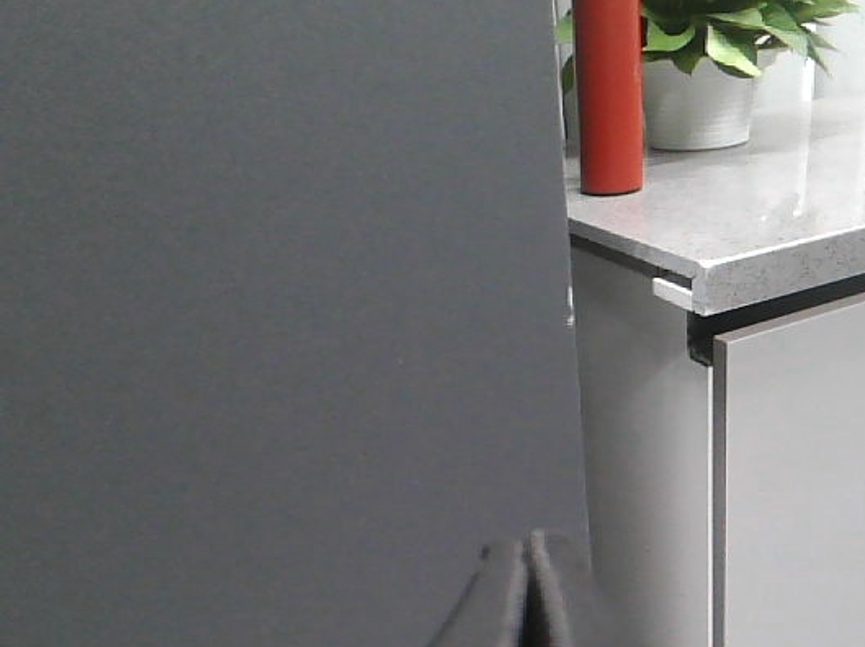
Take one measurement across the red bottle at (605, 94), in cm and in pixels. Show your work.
Physical size ≈ 6.5 cm
Edges: (578, 95), (640, 93)
Size in the image = √((640 − 578)² + (95 − 93)²) = 62 px
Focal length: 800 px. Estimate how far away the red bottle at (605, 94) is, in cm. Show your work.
Distance = focal length × physical size ÷ size in the image = 800 × 6.5 ÷ 62 = 83.9 cm
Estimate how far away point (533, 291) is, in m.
0.525
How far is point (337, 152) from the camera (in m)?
0.434
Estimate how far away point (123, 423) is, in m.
0.417
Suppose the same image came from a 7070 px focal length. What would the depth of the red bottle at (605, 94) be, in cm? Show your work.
Distance = focal length × physical size ÷ size in the image = 7070 × 6.5 ÷ 62 = 741.2 cm
